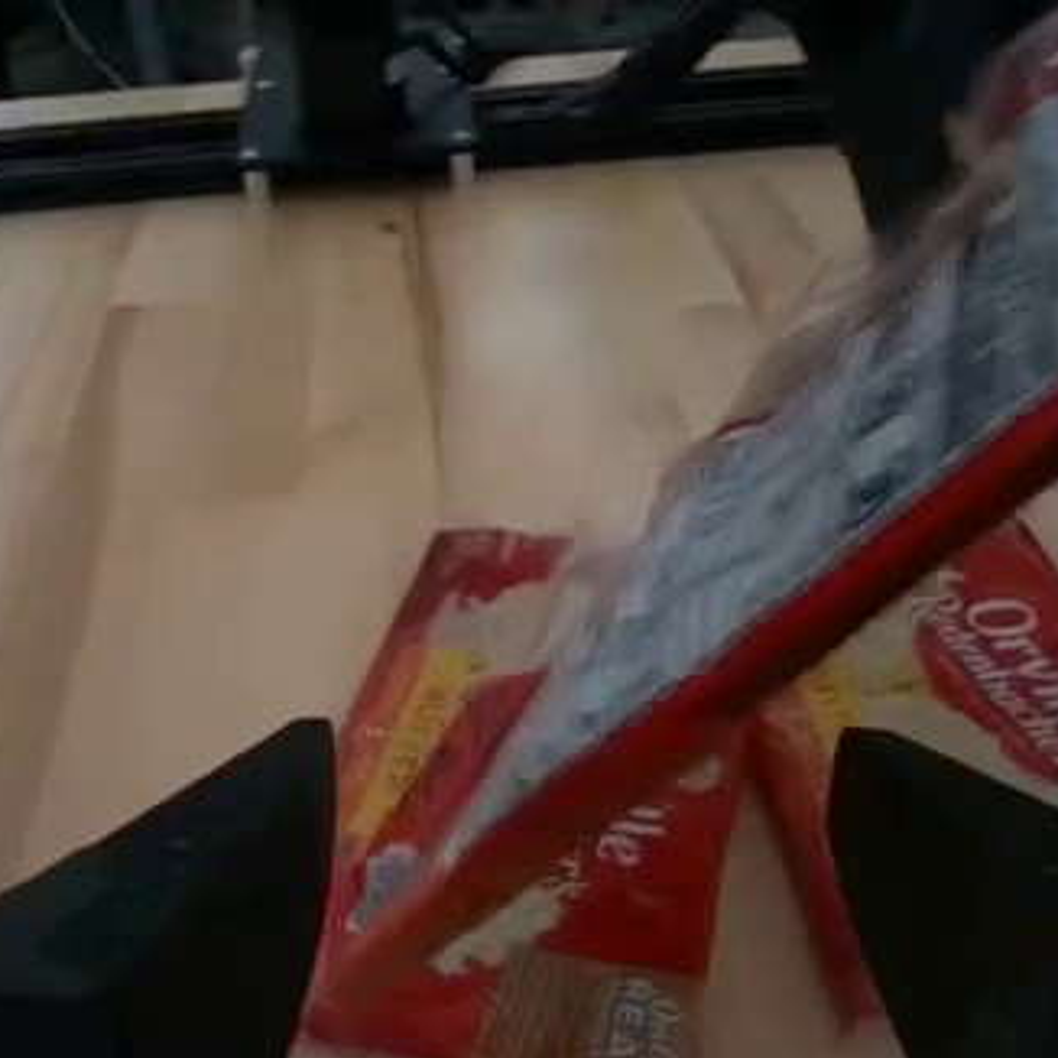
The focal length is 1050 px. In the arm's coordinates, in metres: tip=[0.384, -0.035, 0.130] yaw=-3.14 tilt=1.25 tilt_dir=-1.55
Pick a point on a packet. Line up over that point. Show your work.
Packet: at (530, 1040)
Going straight down, the gripper lands at: (600, 775)
Gap right in the picture: about -0.011 m
Gap up in the picture: about 0.031 m, ignoring height (the point only appears below the landing spot because of the viewpoint)
Picture right, in the arm's axes = (cos(yaw), sin(yaw)) = (cos(-3.14), sin(-3.14)) = (-1.000, -0.002)
Picture up, in the arm's axes = (-sin(yaw), cos(yaw)) = (0.002, -1.000)
Move = gap right * picture right + gap up * picture up = -0.011 * (-1.000, -0.002) + 0.031 * (0.002, -1.000) = (0.011, -0.031) m
New position = tip + move = (0.384, -0.035) + (0.011, -0.031) = (0.395, -0.066) m
Distance to move = sqrt(0.011^2 + (-0.031)^2) = 0.033 m
Lined up already (within 0.02 m)? 0.033 >= 0.02, so no
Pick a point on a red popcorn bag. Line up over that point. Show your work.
Red popcorn bag: at (984, 670)
Going straight down, the gripper lands at: (600, 775)
Gap right in the picture: about 0.107 m
Gap up in the picture: about 0.127 m
Picture right, in the arm's axes = (cos(yaw), sin(yaw)) = (cos(-3.14), sin(-3.14)) = (-1.000, -0.002)
Picture up, in the arm's axes = (-sin(yaw), cos(yaw)) = (0.002, -1.000)
Move = gap right * picture right + gap up * picture up = 0.107 * (-1.000, -0.002) + 0.127 * (0.002, -1.000) = (-0.107, -0.127) m
New position = tip + move = (0.384, -0.035) + (-0.107, -0.127) = (0.277, -0.162) m
Distance to move = sqrt((-0.107)^2 + (-0.127)^2) = 0.166 m
Lined up already (within 0.02 m)? 0.166 >= 0.02, so no
